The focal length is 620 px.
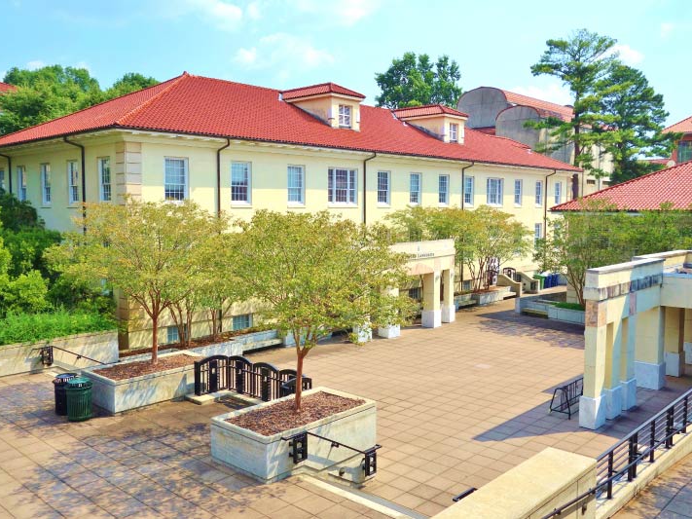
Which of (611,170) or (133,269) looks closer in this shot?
(133,269)

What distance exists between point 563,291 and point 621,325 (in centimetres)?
2372

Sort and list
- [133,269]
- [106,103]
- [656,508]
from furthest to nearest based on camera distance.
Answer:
[106,103], [133,269], [656,508]

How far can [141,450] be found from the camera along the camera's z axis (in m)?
13.2

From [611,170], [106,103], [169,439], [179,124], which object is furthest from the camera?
[611,170]

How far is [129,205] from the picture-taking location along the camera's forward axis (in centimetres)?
1861

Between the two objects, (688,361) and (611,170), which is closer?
(688,361)

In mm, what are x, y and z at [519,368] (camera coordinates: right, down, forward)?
(6161, 3878, 22313)

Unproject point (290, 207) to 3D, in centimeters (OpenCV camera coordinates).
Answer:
(-242, -225, 2713)

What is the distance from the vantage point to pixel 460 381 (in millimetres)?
20515

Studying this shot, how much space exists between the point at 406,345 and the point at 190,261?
11559 mm

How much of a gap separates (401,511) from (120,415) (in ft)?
26.1

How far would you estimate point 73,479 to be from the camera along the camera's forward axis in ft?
38.4

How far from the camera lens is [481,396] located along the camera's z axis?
18.9 metres

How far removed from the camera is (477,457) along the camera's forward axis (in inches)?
559

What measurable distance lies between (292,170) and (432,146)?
11.3 m

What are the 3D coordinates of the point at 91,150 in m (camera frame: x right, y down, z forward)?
(-9.56, -4.10, 23.29)

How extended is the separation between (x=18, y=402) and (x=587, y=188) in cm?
4717

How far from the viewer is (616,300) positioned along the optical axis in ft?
55.3

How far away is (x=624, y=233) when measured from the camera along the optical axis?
2678 cm

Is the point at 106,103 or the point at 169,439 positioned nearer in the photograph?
the point at 169,439

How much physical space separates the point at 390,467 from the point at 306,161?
16892 millimetres

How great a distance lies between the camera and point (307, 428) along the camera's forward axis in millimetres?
12393
